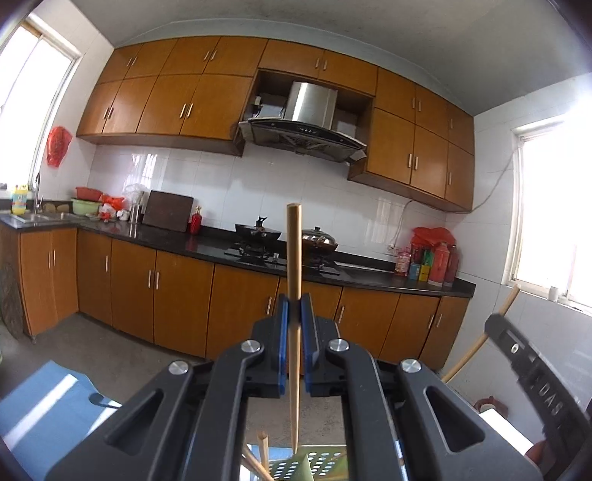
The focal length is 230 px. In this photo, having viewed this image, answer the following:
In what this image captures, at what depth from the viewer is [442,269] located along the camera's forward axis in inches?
62.32

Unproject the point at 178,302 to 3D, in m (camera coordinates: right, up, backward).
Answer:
(-0.706, -0.370, -1.237)

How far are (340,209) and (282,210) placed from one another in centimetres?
47.0

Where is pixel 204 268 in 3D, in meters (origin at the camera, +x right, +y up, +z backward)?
(-0.511, -0.158, -1.237)

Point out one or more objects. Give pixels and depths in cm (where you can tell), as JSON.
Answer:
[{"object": "green perforated utensil holder", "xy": [314, 466]}, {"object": "wok", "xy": [257, 231], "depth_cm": 137.0}, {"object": "lidded pan", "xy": [320, 238], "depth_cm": 148.4}, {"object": "cutting board", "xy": [167, 211], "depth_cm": 165.2}, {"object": "wooden chopstick", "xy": [294, 262]}, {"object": "sink", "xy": [36, 216]}]

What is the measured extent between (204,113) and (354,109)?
1203 mm

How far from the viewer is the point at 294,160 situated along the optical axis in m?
1.80

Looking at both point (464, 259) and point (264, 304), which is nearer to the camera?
point (264, 304)

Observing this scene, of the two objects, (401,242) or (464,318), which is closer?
(464,318)

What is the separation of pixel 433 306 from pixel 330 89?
1753 millimetres

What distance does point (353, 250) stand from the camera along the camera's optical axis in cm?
189.8

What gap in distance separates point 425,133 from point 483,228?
2.962ft

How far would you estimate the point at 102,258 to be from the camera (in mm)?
1157

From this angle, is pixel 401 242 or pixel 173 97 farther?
pixel 401 242

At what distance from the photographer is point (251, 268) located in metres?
1.26

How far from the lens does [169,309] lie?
1.23 metres

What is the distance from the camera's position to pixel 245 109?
1.39 m

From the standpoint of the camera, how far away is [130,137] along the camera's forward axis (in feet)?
4.50
